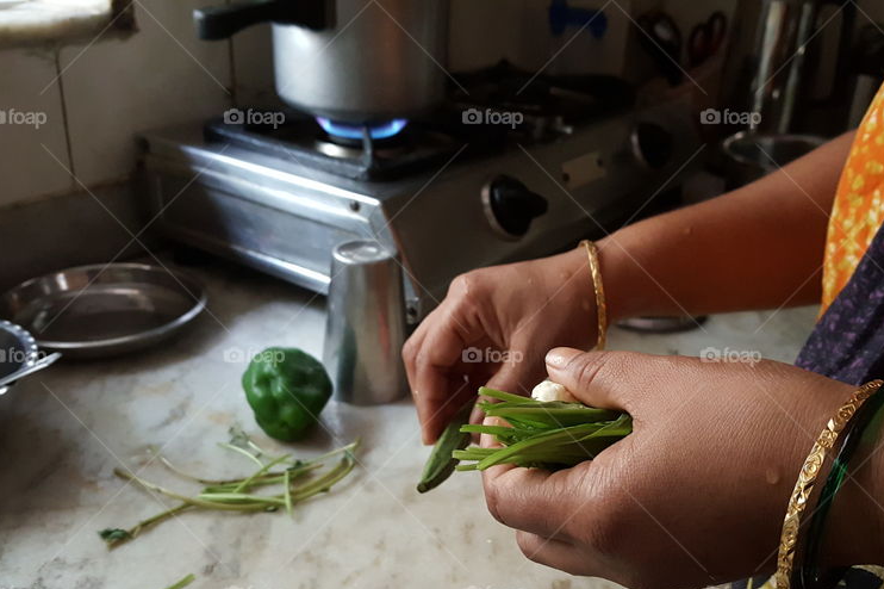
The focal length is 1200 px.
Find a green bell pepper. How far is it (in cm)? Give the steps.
Position in the image: (286, 391)
Endpoints: (275, 347), (297, 439)
Size in the image = sqrt((297 - 275)^2 + (439 - 347)^2) = 95 px
Actual size ≈ 5.4 cm
Depth = focal length * actual size / size in the image = 1200 * 5.4 / 95 = 68.2 cm
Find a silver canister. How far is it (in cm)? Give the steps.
Position in the image: (366, 324)
Endpoints: (362, 240), (368, 403)
Size in the image = sqrt((368 - 362)^2 + (403 - 240)^2) = 163 px
Actual size ≈ 10.0 cm
Depth = focal length * actual size / size in the image = 1200 * 10.0 / 163 = 73.6 cm
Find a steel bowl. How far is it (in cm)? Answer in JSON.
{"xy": [104, 307], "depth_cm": 83.9}
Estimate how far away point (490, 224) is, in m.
0.815
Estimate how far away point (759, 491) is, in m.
0.438
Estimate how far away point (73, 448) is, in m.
0.677
